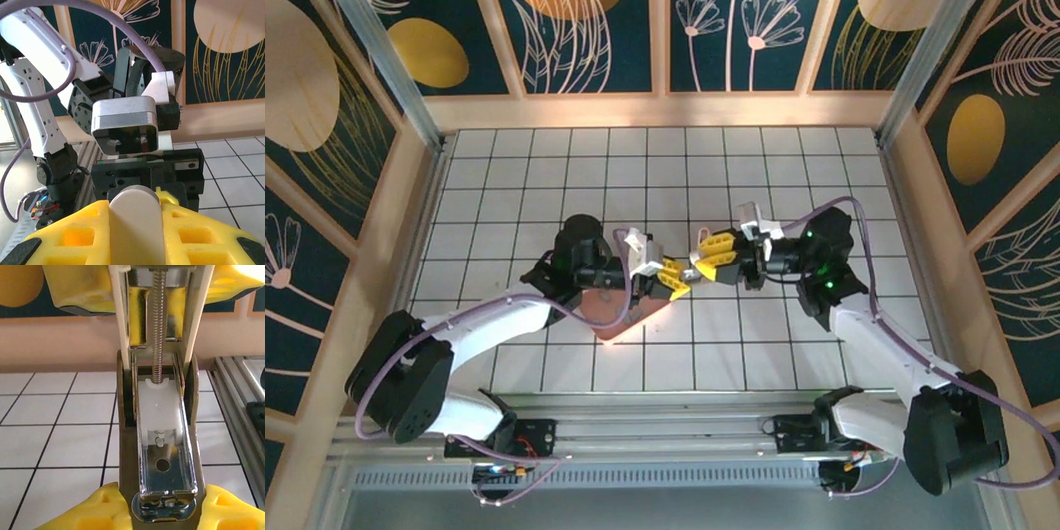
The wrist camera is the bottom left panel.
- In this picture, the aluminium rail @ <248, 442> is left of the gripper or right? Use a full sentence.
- To center on the aluminium rail @ <248, 442>, the arm must translate right.
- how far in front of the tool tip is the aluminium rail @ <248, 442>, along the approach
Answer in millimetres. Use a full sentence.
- Looking down the gripper's axis, the fingertips are behind the aluminium rail @ <248, 442> by 296 millimetres.
